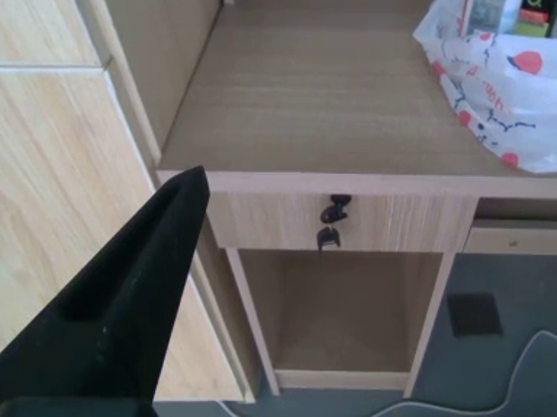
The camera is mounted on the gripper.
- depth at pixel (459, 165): 17.6 inches
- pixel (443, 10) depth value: 20.8 inches
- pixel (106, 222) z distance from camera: 21.9 inches
